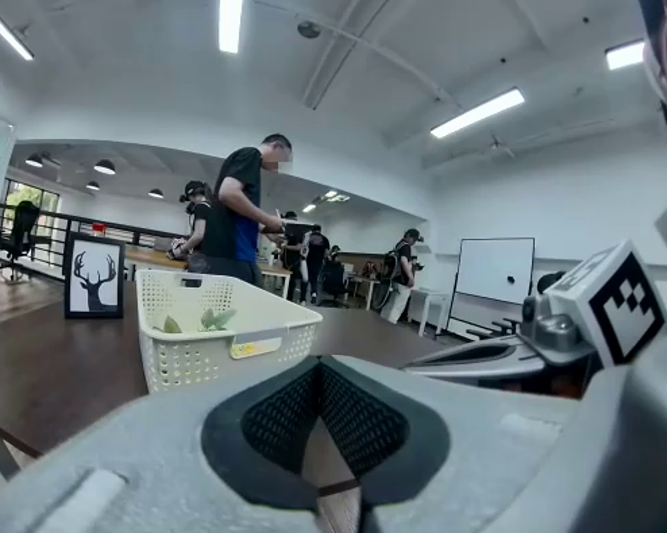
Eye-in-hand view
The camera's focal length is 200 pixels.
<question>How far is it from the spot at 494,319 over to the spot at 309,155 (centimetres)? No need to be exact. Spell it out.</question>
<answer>three hundred seventy-six centimetres</answer>
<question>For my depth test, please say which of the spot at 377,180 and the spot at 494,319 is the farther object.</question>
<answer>the spot at 377,180</answer>
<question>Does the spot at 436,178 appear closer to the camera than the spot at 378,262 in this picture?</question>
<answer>yes</answer>
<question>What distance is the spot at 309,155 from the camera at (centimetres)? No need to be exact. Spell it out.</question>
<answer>two hundred eighty-four centimetres</answer>
